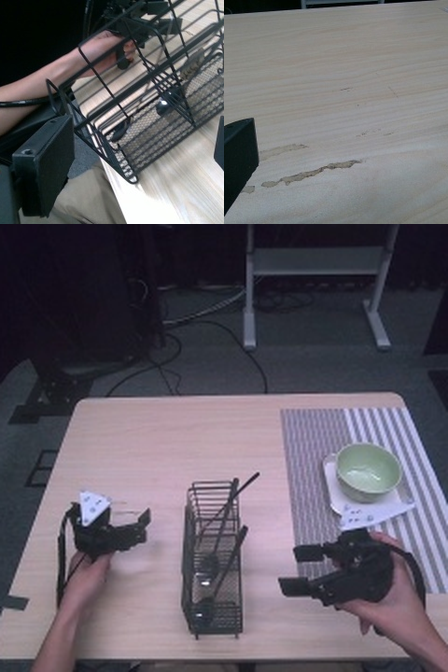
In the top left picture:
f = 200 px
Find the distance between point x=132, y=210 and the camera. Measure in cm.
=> roughly 23.1 cm
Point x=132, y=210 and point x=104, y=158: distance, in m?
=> roughly 0.079 m
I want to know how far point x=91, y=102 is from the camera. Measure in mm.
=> roughly 400 mm
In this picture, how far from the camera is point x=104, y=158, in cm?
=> roughly 20.3 cm
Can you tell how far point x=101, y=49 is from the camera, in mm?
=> roughly 356 mm
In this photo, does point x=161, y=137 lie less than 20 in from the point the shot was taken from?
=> yes
